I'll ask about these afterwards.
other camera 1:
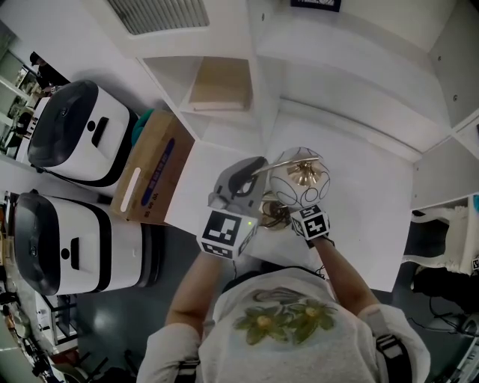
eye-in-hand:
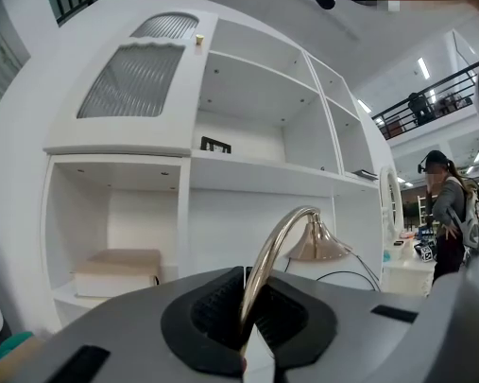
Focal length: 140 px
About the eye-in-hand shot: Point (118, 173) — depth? 24.6 centimetres
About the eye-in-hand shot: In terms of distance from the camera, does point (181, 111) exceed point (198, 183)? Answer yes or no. no
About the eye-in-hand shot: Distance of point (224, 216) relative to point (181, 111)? 35.1 centimetres
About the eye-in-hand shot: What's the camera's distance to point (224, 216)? 48.9 centimetres
